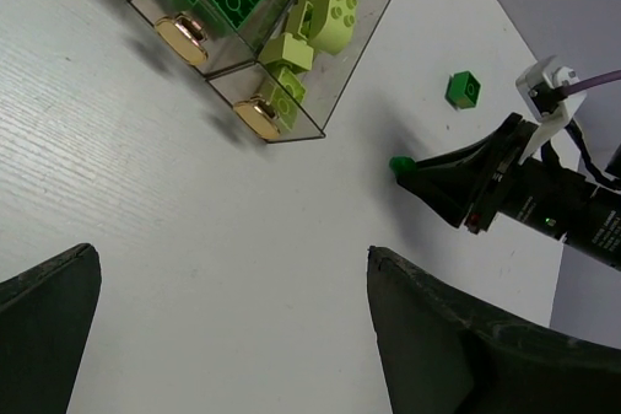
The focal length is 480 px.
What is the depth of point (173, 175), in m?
0.35
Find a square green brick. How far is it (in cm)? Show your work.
Position in the image: (463, 90)
Edges: (459, 107), (468, 71)
Apparent size = √((468 - 459)² + (107 - 71)²) = 37 px
Actual size ≈ 4.2 cm
Distance = focal length × actual size / apparent size = 480 × 4.2 / 37 = 54.5 cm
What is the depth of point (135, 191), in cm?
33.7
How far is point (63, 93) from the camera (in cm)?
30.7
